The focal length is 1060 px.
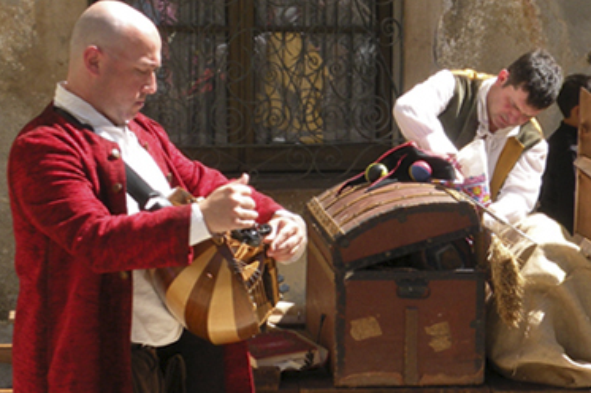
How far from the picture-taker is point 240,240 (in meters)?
2.65

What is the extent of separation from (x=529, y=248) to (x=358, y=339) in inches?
23.2

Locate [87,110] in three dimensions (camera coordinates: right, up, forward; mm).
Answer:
(-505, 210, 2622)

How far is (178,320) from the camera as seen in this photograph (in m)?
2.70

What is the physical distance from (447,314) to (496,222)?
0.44 meters

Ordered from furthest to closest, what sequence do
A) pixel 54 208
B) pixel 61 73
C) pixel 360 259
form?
pixel 61 73
pixel 360 259
pixel 54 208

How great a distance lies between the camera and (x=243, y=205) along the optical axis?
243cm

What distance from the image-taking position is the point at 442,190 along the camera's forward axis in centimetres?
314

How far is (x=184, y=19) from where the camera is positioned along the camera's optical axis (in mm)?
5544

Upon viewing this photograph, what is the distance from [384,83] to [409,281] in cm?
275

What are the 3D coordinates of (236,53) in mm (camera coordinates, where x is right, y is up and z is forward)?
(-303, 746, 5561)

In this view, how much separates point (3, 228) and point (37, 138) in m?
3.14

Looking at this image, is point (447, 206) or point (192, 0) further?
point (192, 0)

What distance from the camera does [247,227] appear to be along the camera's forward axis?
2549mm

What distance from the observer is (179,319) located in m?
2.65

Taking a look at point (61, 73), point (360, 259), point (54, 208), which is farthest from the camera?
point (61, 73)

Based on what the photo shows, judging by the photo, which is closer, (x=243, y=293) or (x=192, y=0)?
(x=243, y=293)

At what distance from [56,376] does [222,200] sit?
582 mm

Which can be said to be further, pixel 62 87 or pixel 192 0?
pixel 192 0

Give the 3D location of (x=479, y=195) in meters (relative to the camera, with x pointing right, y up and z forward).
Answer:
(0.61, 0.00, 3.48)

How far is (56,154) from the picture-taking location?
97.4 inches

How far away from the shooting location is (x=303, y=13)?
5.55 m

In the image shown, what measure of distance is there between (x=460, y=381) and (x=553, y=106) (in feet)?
9.50
